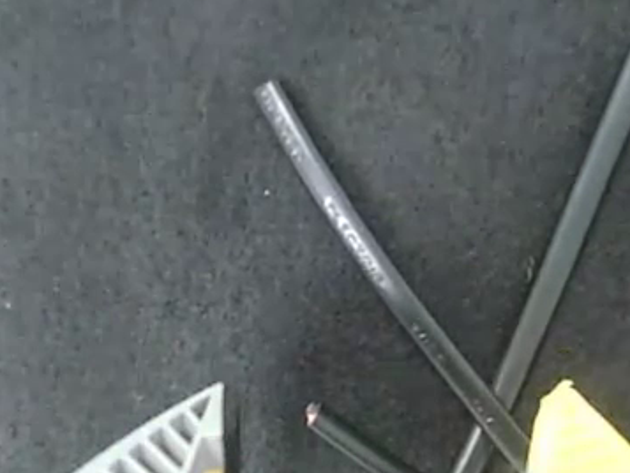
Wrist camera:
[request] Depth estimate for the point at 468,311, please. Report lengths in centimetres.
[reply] 13.6
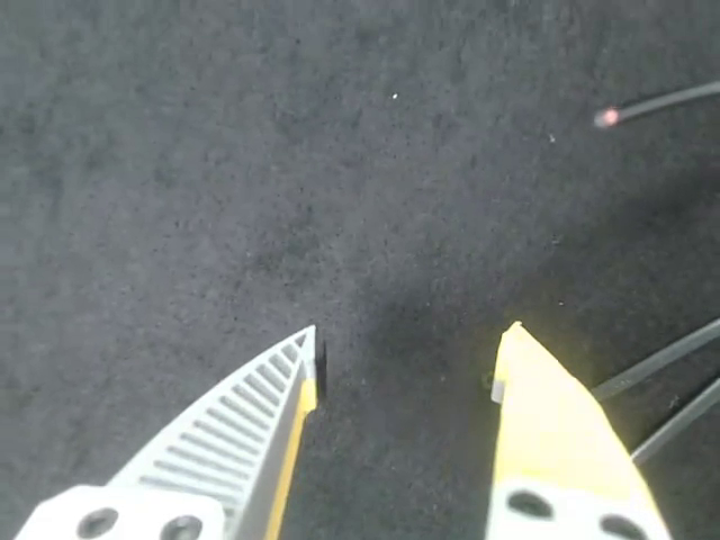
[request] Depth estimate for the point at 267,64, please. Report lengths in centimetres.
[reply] 14.2
